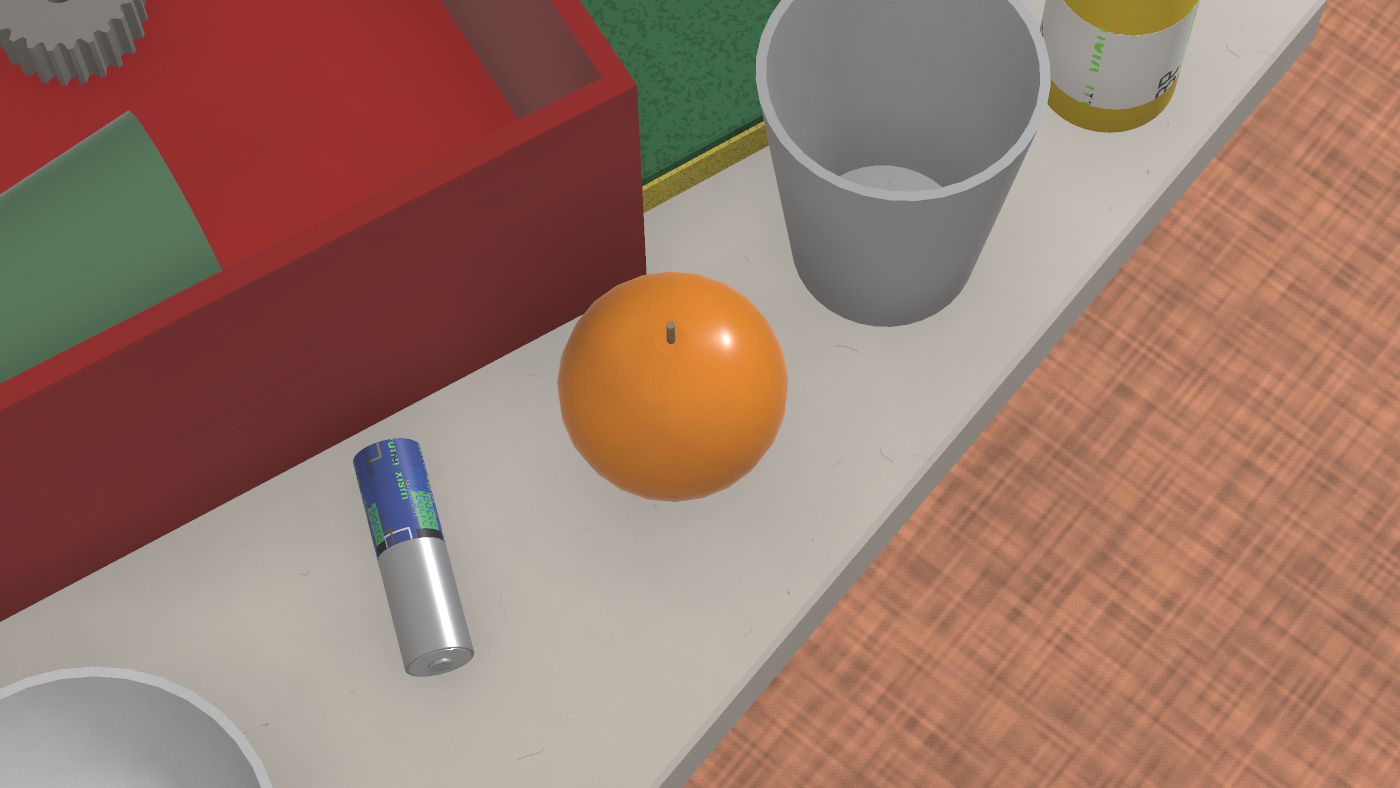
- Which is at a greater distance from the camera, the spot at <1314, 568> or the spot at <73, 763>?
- the spot at <1314, 568>
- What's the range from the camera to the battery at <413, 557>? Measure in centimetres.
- 84.4 centimetres
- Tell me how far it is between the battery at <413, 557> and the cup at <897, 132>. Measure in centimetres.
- 20.6 centimetres
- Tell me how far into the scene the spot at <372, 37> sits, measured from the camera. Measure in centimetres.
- 94.1 centimetres
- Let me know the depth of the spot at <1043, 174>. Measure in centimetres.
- 92.1 centimetres
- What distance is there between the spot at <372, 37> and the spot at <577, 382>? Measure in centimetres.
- 17.2 centimetres
